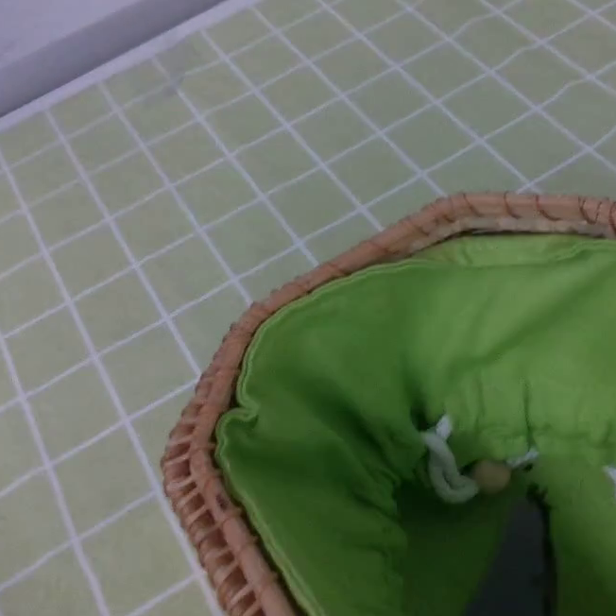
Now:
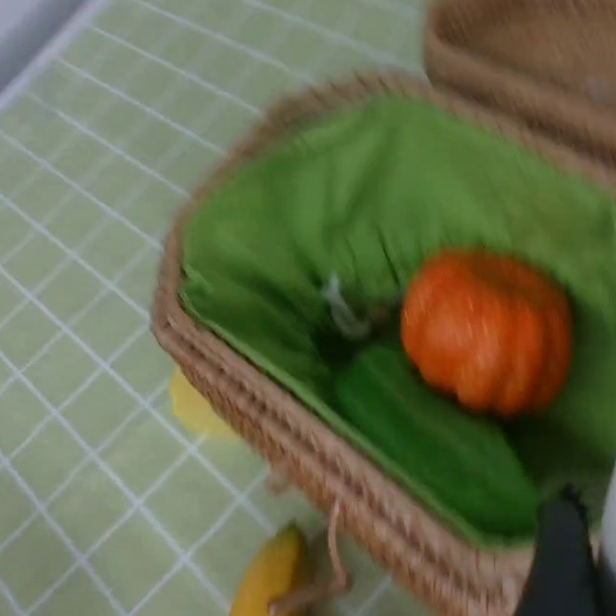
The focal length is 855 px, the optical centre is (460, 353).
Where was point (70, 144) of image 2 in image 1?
[179, 132]
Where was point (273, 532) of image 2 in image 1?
out of view
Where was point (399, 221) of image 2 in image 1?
[560, 383]
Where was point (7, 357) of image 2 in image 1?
[17, 369]
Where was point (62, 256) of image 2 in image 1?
[124, 265]
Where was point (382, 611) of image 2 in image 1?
out of view
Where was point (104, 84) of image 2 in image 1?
[240, 75]
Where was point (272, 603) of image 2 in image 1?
out of view
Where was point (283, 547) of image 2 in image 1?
out of view
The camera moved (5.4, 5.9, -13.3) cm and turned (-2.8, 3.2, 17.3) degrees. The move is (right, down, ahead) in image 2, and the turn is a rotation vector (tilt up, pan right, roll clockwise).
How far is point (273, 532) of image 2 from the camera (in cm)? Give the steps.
Same point in image 1: out of view, so can't triangulate
Depth by eye ≈ 45.8 cm
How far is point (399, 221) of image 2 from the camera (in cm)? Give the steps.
Same point in image 1: (560, 383)
Lens distortion: small
With the camera's turn undone = (560, 383) rotated by (2.8, -3.2, -17.3) degrees = (511, 318)
Shift in x = 511 - 399 = 112 px
Pixels from centre = 511 - 460 = 51 px
Depth = (focal length × move right - pixels from centre × move ahead) / shift = (855 × 5.4 - 51 × (-13.3)) / 112 = (4617 - (-678.3)) / 112 = 5295.3 / 112 = 47.3 cm
